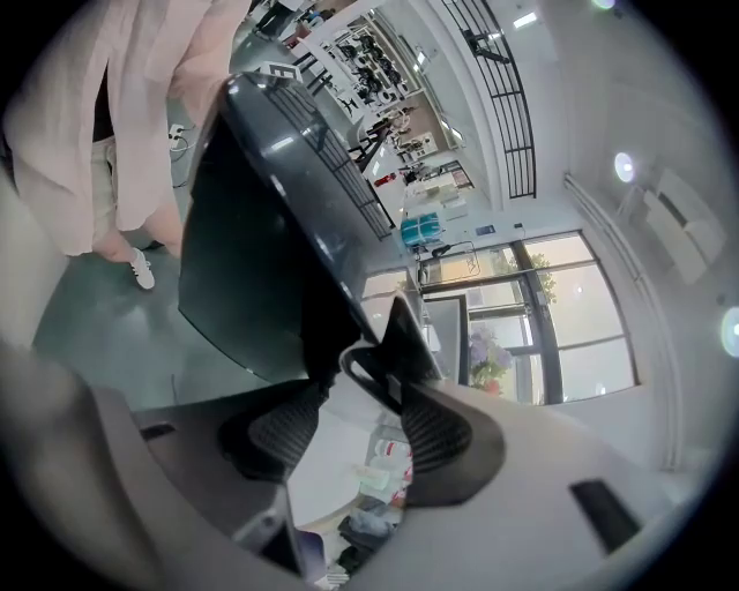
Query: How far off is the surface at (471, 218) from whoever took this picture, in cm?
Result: 411.7
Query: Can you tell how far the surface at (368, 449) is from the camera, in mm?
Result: 814
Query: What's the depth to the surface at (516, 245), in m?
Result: 3.316
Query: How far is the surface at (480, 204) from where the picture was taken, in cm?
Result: 413.9
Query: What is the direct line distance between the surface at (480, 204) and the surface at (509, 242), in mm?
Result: 1492
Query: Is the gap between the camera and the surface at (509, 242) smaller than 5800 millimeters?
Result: yes
